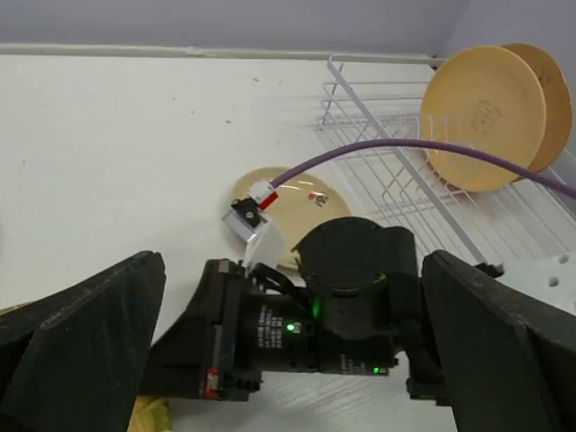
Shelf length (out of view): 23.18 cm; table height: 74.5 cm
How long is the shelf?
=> The shelf is 23.18 cm long.
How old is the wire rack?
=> I can't tell the rack's age from a photo.
please estimate depth for the spot at pixel 167,31
Answer in a sentence.
=> The range from the camera to the spot at pixel 167,31 is 69.9 cm.
How long would a straight line from the spot at pixel 63,381 to the red-and-white plug at 265,199 be? Answer in a sentence.
=> The estimated distance from the red-and-white plug at 265,199 to the spot at pixel 63,381 is 30.3 cm.
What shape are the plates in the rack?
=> Round and flat
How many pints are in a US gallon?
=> 8 pints
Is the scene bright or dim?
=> Bright
